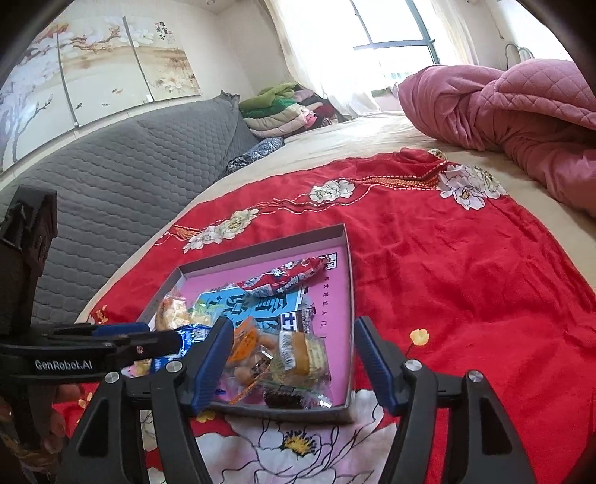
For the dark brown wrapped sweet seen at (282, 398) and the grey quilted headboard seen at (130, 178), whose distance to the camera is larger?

The grey quilted headboard.

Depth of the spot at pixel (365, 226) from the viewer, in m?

About 0.314 metres.

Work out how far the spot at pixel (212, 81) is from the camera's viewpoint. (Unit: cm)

About 153.4 centimetres.

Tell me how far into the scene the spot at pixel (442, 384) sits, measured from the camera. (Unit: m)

About 0.065 metres.

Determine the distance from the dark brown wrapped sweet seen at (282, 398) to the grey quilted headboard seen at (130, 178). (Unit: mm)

About 1004 millimetres.

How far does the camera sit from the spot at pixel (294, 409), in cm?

About 13.0 centimetres.

